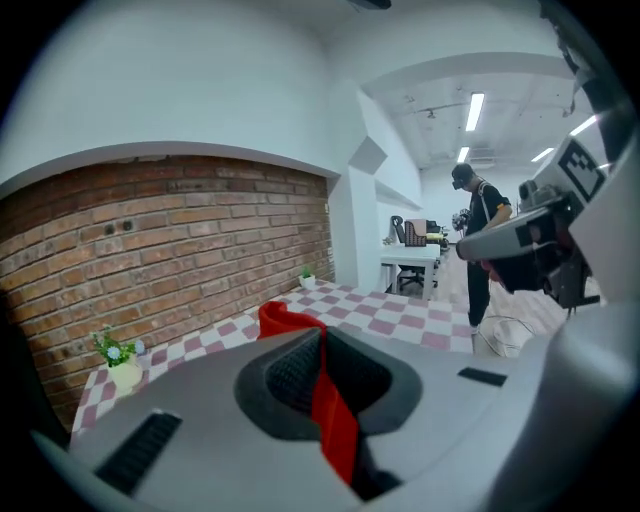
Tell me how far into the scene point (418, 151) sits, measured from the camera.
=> roughly 3.33 meters
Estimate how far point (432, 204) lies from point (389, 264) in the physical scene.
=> roughly 4.88 meters
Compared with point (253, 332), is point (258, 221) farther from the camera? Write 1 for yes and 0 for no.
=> 1
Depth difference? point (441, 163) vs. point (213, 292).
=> roughly 3.40 meters
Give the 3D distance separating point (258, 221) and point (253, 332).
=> roughly 0.48 meters
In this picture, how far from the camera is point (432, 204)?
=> roughly 4.50 meters
